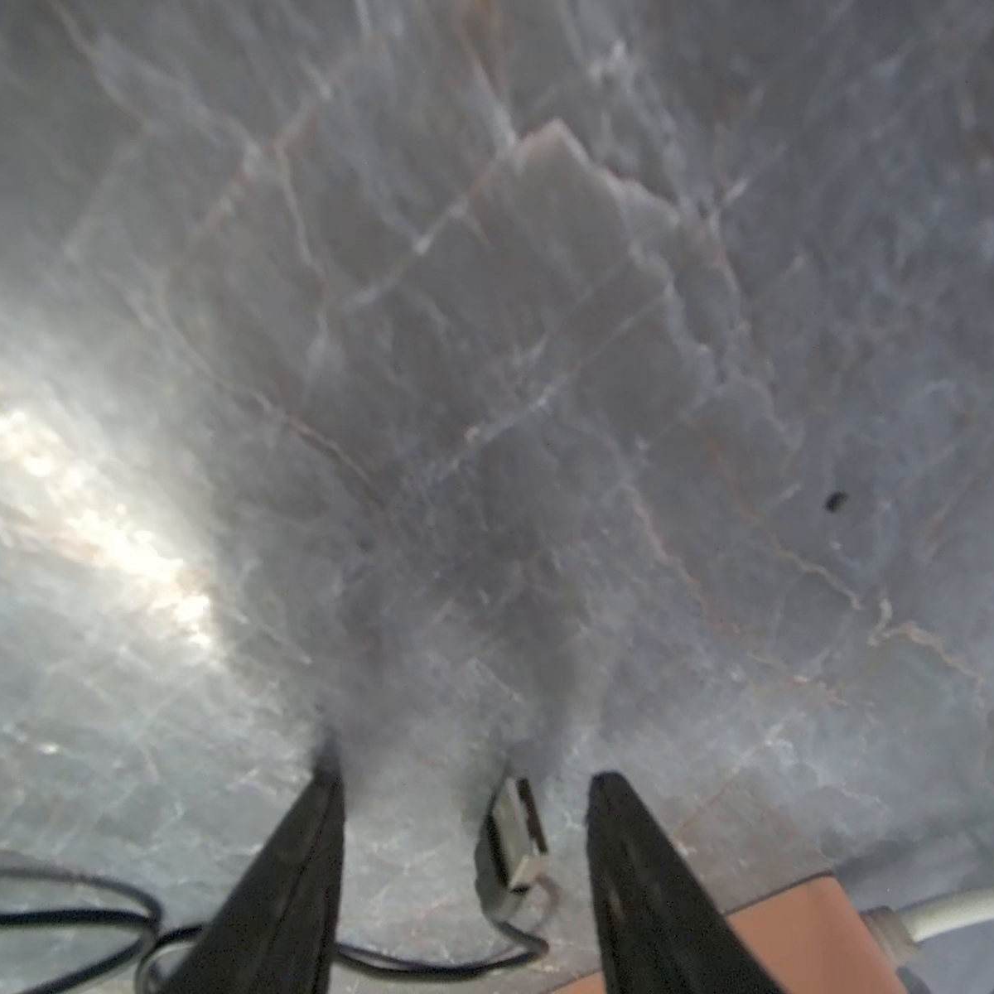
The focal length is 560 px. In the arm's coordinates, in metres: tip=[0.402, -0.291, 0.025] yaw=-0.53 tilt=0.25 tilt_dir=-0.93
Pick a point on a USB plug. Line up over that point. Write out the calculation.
USB plug: at (512, 830)
Spot straight below the gripper: (447, 770)
Error right in the picture ~ 0.009 m
Error up in the picture ~ -0.006 m
Picture right, in the arm's axes = (cos(yaw), sin(yaw)) = (cos(-0.53), sin(-0.53)) = (0.863, -0.506)
Picture up, in the arm's axes = (-sin(yaw), cos(yaw)) = (0.506, 0.863)
Move = error right * picture right + error up * picture up = 0.009 * (0.863, -0.506) + (-0.006) * (0.506, 0.863) = (0.005, -0.010) m
Target = tip + move = (0.402, -0.291) + (0.005, -0.010) = (0.407, -0.301) m
Distance to move = sqrt(0.005**2 + (-0.010)**2) = 0.011 m
Lined up already (within 0.02 m)? 0.011 < 0.02, so yes
